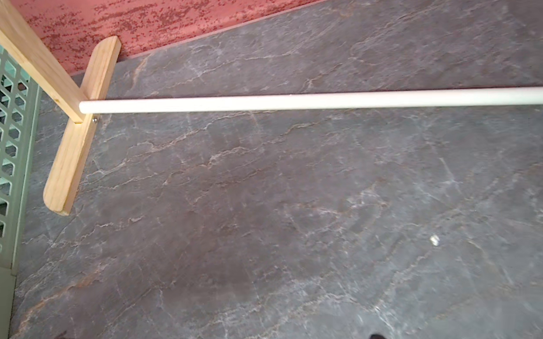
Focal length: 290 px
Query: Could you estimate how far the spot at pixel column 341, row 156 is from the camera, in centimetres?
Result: 28.9 centimetres.
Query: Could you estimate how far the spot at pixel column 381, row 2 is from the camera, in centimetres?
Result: 37.4 centimetres.
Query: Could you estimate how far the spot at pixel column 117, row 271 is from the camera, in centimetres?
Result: 24.2 centimetres.
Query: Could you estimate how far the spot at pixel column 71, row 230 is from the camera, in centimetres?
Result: 25.8 centimetres.
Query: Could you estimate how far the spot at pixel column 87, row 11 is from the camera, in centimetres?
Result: 32.5 centimetres.
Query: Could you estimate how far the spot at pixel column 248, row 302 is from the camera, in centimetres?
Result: 23.3 centimetres.
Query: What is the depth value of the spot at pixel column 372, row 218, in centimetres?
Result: 26.3 centimetres.
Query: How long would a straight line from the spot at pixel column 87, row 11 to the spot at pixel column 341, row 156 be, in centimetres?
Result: 32.8 centimetres.
